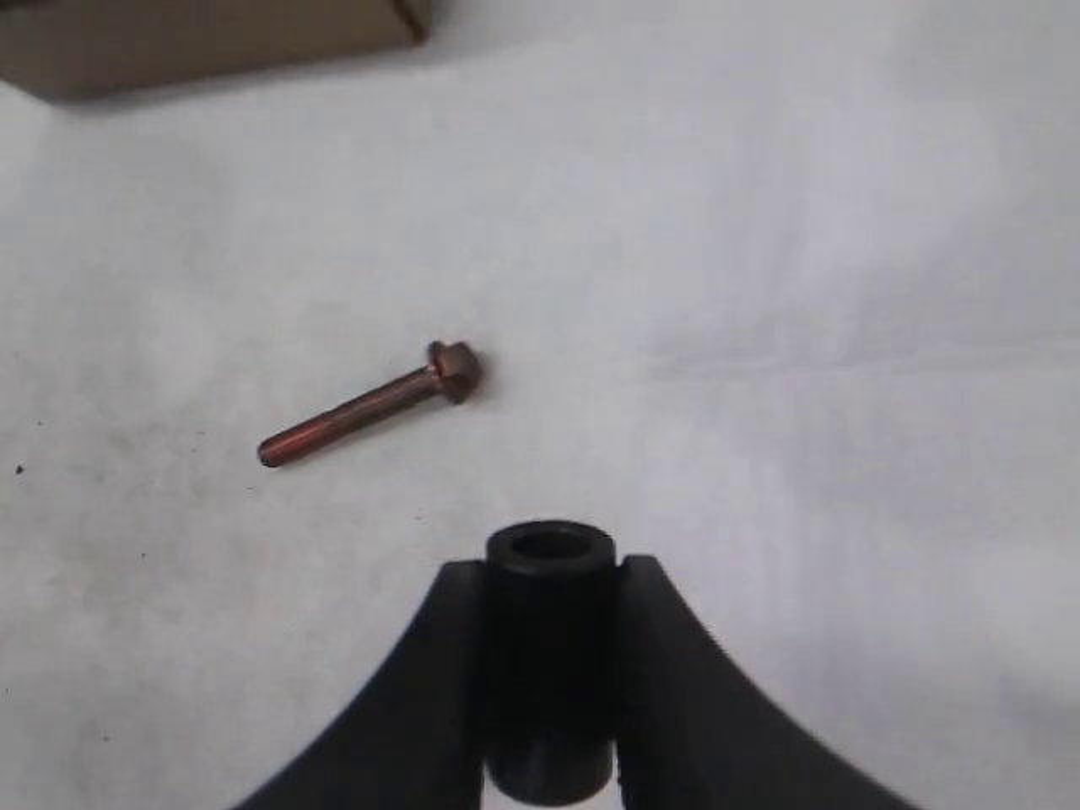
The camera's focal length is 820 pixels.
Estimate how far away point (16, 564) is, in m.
0.28
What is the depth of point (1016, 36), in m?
0.23
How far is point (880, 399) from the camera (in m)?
0.23
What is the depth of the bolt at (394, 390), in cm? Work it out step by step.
Real span ≈ 6.5 cm
Edges: (287, 428), (480, 361)
Span in pixels = √((480 - 287)² + (428 - 361)²) = 204 px
Distance = focal length · real span / span in pixels = 820 · 6.5 / 204 = 26.1 cm
